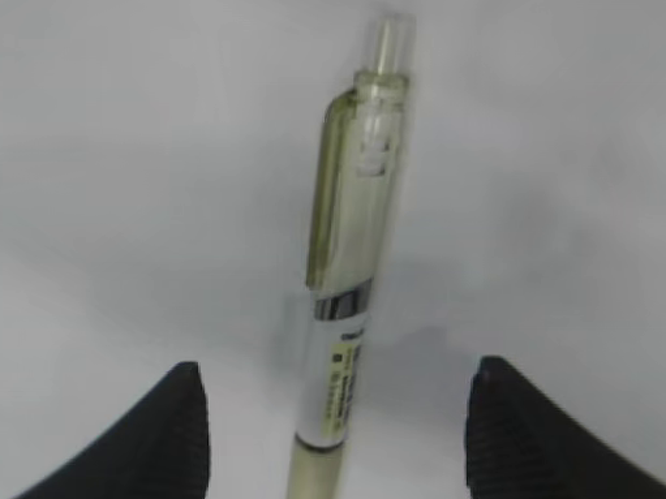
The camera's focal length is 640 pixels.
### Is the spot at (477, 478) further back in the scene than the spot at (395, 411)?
No

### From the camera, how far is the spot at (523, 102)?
12.5 cm

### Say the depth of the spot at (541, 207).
13.2 cm

